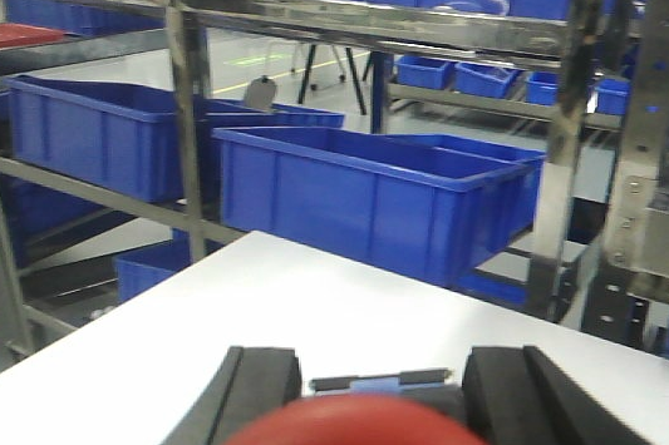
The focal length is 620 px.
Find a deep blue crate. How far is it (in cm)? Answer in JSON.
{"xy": [416, 209], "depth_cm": 90.2}
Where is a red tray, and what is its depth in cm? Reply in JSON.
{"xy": [3, 34], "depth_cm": 155.7}
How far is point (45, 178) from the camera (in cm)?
132.2
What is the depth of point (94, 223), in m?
1.782
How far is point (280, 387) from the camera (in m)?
0.102
